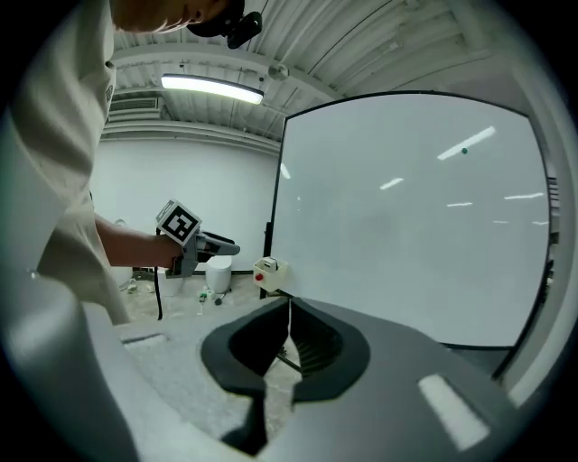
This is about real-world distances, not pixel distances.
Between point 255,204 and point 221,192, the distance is 0.67 metres.
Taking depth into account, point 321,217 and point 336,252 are 0.14 metres apart.
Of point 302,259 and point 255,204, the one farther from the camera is point 255,204.
